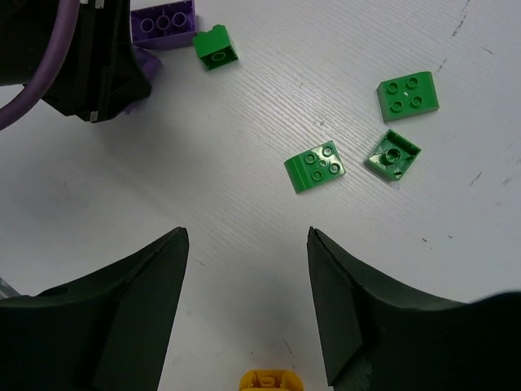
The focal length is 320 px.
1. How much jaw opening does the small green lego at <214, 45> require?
0.032 meters
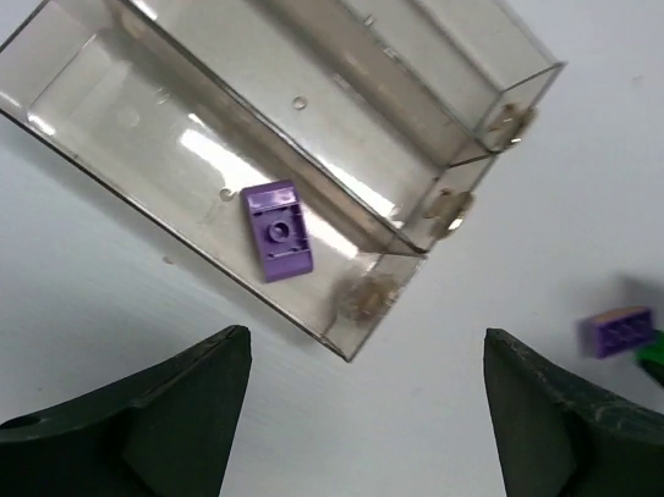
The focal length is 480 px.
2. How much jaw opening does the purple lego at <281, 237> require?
0.032 meters
